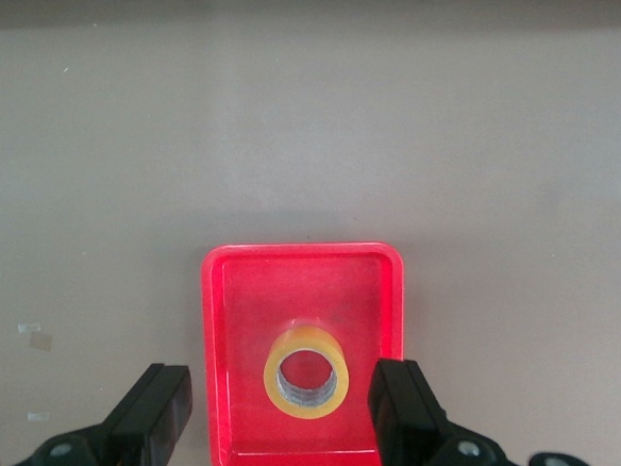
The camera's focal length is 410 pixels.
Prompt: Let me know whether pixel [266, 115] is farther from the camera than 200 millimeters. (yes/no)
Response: Yes

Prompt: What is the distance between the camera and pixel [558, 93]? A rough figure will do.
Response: Approximately 551 millimeters

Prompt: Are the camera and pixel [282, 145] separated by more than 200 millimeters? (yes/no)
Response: Yes

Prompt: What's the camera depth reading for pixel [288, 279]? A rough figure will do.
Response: Approximately 568 millimeters

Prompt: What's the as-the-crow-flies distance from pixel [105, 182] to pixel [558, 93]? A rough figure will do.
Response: Approximately 622 millimeters

